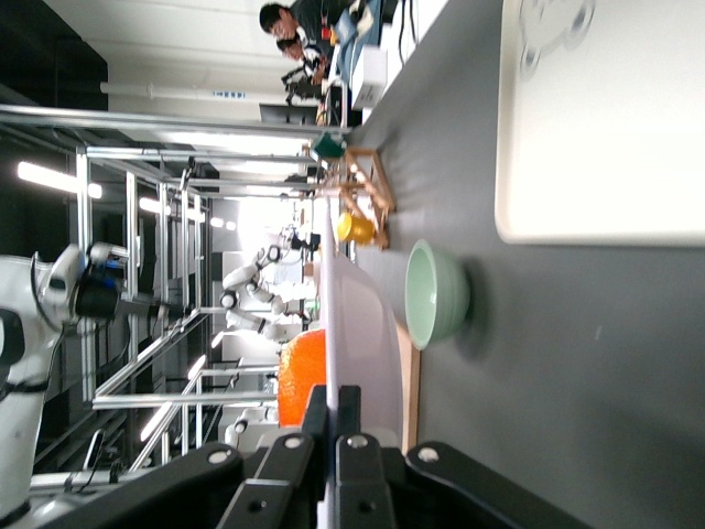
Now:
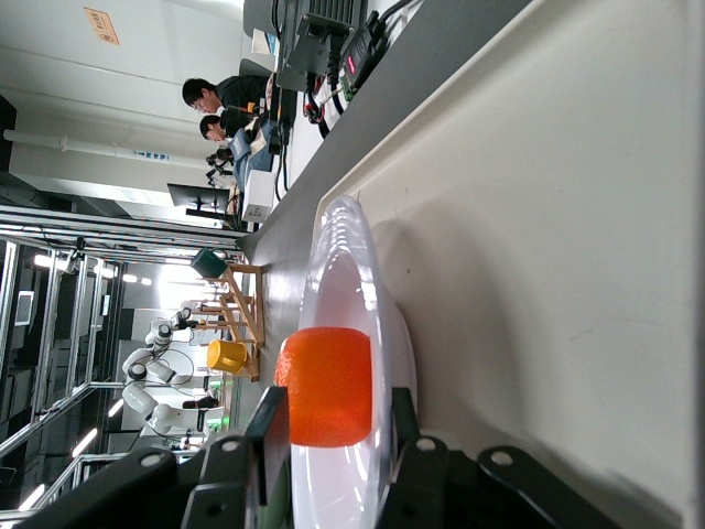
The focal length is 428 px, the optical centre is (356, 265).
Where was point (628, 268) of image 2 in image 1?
out of view
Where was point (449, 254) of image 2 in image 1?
out of view
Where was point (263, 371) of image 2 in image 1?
[398, 234]
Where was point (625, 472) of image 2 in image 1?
out of view
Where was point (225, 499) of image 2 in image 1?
on the gripper
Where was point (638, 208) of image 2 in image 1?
out of view
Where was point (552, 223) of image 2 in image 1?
out of view
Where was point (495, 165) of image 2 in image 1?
out of view
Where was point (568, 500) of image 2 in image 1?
on the gripper
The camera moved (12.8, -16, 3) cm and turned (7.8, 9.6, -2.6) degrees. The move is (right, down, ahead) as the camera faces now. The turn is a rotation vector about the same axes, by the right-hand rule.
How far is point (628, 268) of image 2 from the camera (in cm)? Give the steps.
In image 1: out of view, so can't triangulate
Depth by eye ≈ 10.9 cm
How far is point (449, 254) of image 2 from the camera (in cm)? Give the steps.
In image 1: out of view, so can't triangulate
Depth by eye ≈ 19.7 cm
